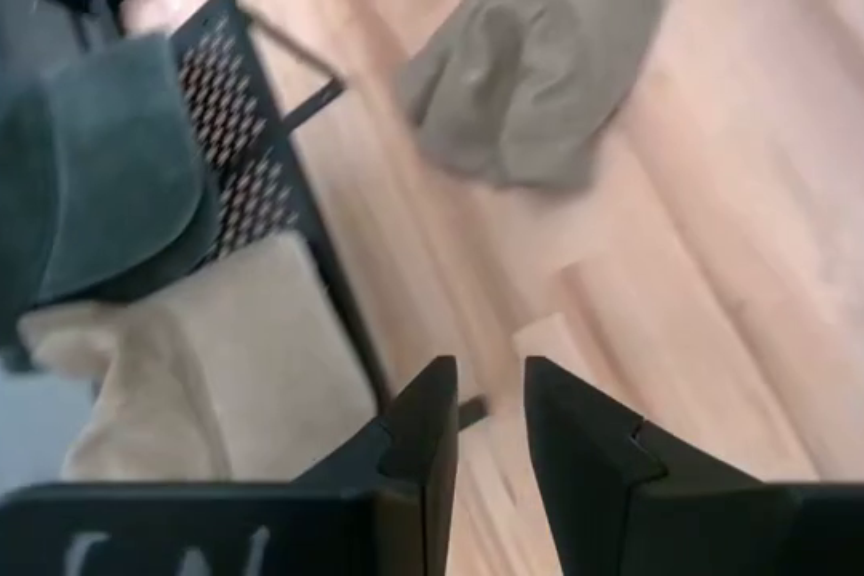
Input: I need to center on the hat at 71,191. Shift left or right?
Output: left
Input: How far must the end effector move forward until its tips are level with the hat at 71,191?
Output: 7.3 inches
